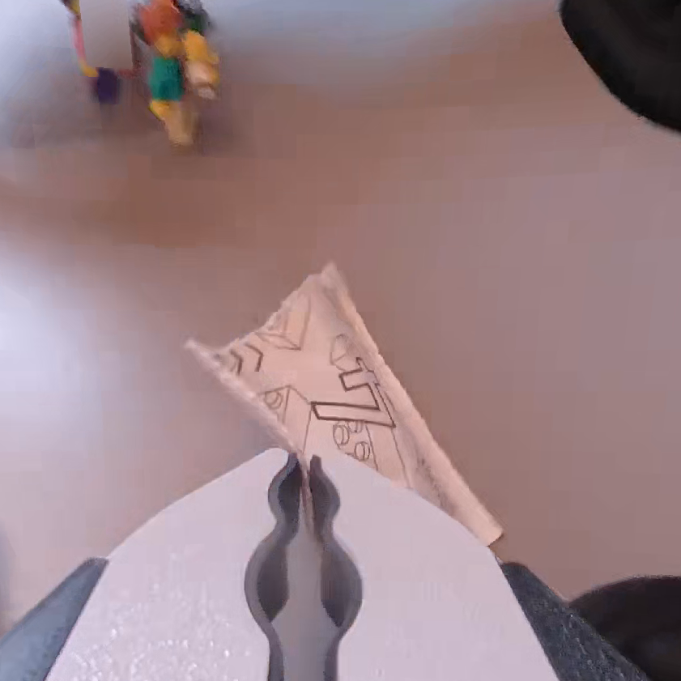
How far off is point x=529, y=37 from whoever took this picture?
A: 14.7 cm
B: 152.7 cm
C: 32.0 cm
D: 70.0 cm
C: 32.0 cm
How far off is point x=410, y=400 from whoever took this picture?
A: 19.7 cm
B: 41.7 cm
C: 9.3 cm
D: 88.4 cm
A: 19.7 cm
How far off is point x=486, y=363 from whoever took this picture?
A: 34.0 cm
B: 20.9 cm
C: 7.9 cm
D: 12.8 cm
B: 20.9 cm
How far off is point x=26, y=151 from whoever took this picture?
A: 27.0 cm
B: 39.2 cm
A: 27.0 cm
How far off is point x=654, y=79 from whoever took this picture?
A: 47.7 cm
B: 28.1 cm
B: 28.1 cm
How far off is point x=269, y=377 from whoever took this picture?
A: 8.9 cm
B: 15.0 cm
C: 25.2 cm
B: 15.0 cm
